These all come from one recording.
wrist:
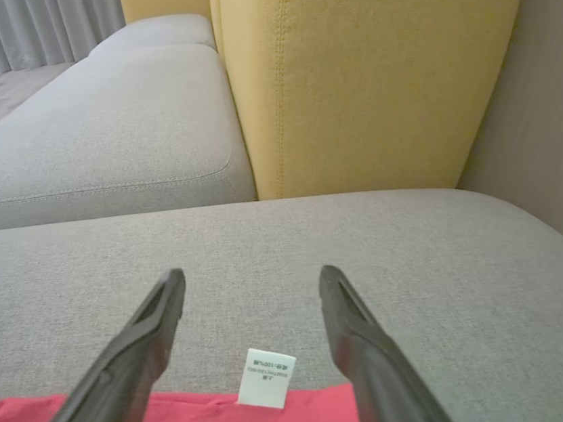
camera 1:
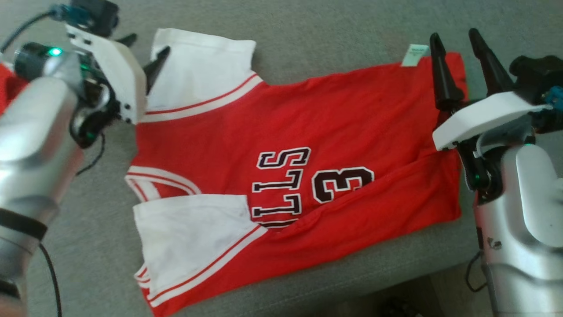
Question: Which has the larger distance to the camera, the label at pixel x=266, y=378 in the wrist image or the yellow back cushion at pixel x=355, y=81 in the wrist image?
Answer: The yellow back cushion.

